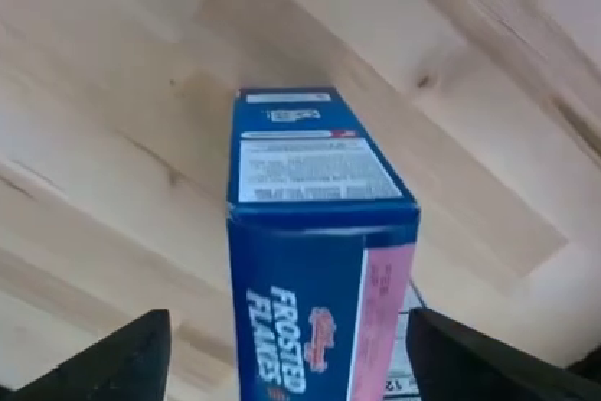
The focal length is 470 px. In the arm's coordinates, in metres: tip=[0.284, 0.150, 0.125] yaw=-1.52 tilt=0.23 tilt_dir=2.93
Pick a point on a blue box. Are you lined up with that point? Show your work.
Blue box: at (319, 264)
Spot straight below the gripper: (302, 321)
Error right in the image ~ 0.003 m
Error up in the image ~ 0.016 m
Image right, in the arm's axes = (cos(yaw), sin(yaw)) = (cos(-1.52), sin(-1.52)) = (0.051, -0.999)
Image up, in the arm's axes = (-sin(yaw), cos(yaw)) = (0.999, 0.051)
Move = error right * image right + error up * image up = 0.003 * (0.051, -0.999) + 0.016 * (0.999, 0.051) = (0.016, -0.002) m
Target = tip + move = (0.284, 0.150) + (0.016, -0.002) = (0.300, 0.148) m
Distance to move = sqrt(0.016**2 + (-0.002)**2) = 0.016 m
Lined up (within 0.02 m)? 0.016 < 0.02, so yes
